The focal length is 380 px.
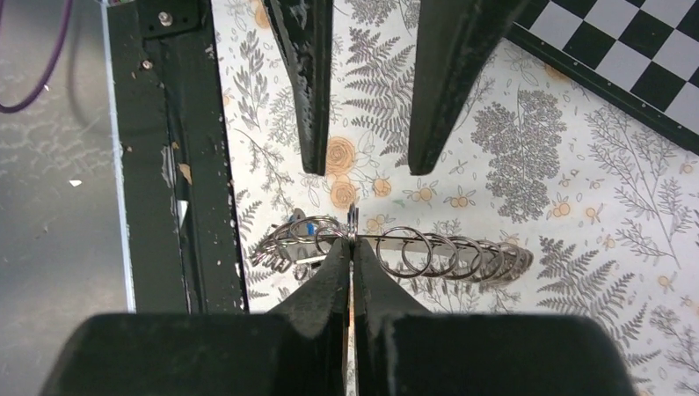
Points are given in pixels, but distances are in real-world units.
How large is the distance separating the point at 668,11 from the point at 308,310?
446 millimetres

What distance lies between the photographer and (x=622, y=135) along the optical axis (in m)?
0.36

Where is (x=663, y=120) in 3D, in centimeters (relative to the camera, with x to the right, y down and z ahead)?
(28.4, -7.0, 33.7)

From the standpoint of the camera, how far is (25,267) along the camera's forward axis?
42.7 cm

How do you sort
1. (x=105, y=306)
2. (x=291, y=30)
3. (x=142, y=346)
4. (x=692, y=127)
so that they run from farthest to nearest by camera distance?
(x=105, y=306)
(x=692, y=127)
(x=291, y=30)
(x=142, y=346)

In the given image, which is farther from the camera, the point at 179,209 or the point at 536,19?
the point at 179,209

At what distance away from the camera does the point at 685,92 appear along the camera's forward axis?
336 millimetres

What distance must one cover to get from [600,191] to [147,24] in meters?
0.51

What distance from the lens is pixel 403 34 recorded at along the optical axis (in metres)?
0.40

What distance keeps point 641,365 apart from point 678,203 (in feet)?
0.51

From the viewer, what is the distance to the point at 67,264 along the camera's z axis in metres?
0.42

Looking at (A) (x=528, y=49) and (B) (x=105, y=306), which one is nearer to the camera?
(A) (x=528, y=49)

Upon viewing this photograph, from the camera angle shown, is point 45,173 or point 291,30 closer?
point 291,30

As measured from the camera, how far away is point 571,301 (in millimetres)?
354

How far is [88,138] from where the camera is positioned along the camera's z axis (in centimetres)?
42.9

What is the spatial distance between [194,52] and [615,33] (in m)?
0.43

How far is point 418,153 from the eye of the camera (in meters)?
0.12

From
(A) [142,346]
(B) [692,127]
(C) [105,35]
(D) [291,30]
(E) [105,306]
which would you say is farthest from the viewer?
(C) [105,35]

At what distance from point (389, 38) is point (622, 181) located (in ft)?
0.88

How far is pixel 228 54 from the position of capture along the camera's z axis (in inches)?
16.44

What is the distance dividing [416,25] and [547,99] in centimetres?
15.2

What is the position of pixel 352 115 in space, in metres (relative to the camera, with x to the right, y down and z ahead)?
(0.003, -0.085, 0.394)

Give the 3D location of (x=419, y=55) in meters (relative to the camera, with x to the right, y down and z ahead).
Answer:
(0.023, -0.047, 0.126)
